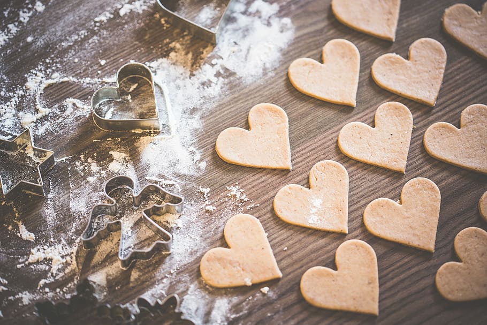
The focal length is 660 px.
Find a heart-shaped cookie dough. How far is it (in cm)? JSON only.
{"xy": [240, 256], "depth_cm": 47.1}
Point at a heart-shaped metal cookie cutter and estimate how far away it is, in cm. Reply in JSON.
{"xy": [117, 97], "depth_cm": 53.7}
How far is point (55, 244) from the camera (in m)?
0.477
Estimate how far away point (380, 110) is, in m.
0.526
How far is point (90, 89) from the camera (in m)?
0.543
